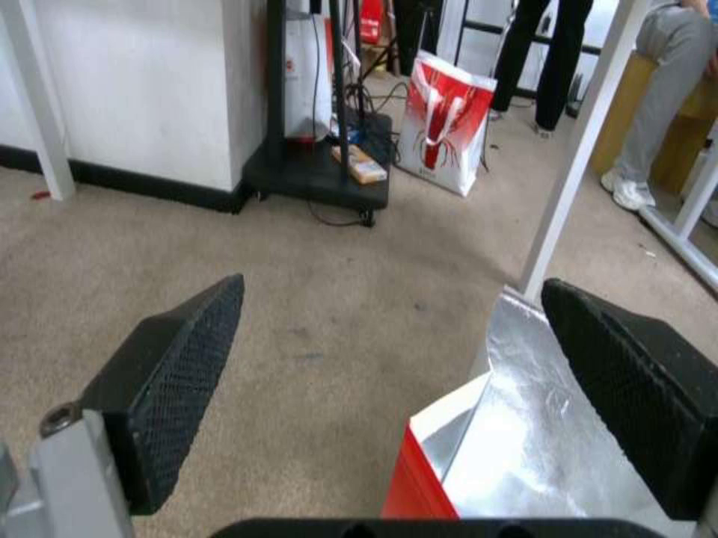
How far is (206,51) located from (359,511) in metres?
0.794

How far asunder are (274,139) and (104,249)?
465 mm

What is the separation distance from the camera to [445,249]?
1.039m

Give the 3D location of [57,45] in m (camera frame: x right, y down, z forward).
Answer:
(-0.718, -0.405, 0.849)

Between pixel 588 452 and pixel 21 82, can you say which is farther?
pixel 21 82

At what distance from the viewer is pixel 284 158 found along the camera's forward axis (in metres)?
1.098

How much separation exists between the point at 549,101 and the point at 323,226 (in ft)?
5.280

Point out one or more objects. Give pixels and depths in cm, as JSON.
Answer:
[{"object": "small red-printed bag", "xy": [443, 123], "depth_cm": 122.4}]

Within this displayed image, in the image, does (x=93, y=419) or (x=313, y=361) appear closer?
(x=93, y=419)

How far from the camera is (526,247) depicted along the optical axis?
1.121 metres

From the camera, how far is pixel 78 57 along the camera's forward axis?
0.857 m

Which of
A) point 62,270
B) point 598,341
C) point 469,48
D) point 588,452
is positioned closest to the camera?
point 598,341

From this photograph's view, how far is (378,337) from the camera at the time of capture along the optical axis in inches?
29.74

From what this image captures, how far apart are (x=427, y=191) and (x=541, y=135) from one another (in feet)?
3.857

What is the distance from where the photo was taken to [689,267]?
1192 mm

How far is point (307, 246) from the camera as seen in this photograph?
94.4 cm

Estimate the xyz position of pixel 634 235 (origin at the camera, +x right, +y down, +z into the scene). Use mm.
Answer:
(997, -104, 1309)

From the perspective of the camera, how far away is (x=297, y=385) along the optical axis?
0.640m
